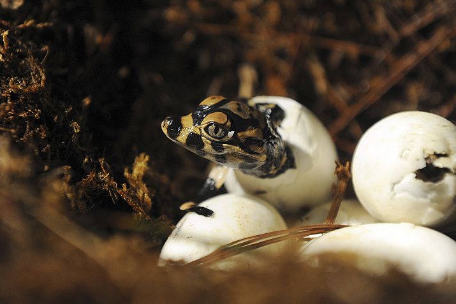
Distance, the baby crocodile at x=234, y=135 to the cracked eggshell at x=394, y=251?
Roughly 68 mm.

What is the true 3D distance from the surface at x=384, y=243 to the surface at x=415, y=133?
40 mm

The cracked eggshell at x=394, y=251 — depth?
Approximately 184 mm.

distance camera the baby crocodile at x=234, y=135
The baby crocodile at x=234, y=135 sits about 207 mm away.

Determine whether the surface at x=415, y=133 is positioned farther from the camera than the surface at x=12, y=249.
Yep

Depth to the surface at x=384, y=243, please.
The depth is 187 mm.

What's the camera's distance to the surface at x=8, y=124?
It's roughly 201 mm from the lens.

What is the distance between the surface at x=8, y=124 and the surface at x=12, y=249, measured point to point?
Roughly 53 mm.

